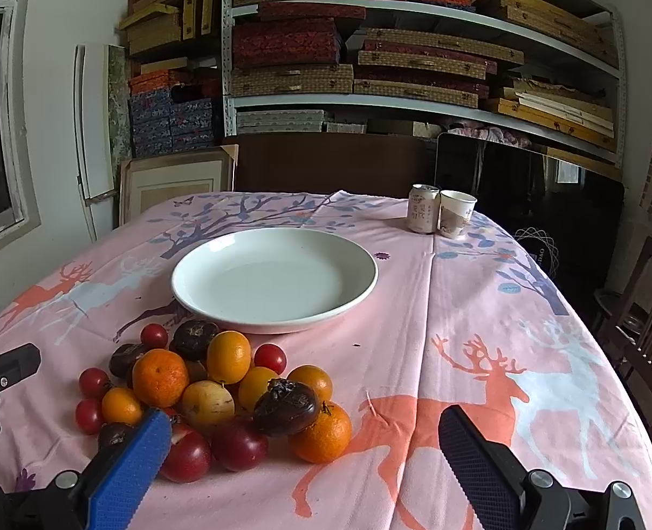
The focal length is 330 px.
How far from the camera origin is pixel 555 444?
0.652ft

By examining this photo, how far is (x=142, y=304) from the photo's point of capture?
38.8 centimetres

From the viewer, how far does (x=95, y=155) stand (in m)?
1.316

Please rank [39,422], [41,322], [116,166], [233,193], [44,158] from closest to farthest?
1. [39,422]
2. [41,322]
3. [233,193]
4. [44,158]
5. [116,166]

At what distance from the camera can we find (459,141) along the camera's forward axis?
1195mm

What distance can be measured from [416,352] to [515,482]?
0.864 ft

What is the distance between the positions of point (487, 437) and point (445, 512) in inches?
3.15

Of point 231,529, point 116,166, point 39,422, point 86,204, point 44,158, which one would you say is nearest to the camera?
point 231,529

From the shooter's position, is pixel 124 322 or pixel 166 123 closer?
pixel 124 322

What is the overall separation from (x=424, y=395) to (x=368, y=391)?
1.97 inches

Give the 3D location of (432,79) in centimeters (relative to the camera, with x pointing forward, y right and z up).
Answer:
(123.5, 46.2, 82.0)

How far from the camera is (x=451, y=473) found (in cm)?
18.7

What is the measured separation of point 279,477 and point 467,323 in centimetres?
27.5

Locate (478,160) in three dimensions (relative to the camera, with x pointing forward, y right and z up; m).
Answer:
(1.202, 0.611, 0.441)

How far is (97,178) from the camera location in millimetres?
1364

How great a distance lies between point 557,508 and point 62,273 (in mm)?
656

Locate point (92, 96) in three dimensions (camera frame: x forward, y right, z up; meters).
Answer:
(1.187, -1.110, 0.896)

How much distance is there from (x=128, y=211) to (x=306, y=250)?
1.411 m

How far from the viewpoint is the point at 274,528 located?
148mm

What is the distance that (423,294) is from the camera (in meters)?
0.424

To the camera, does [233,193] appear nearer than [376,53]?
Yes

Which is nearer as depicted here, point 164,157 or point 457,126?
point 457,126

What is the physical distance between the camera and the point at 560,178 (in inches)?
45.05
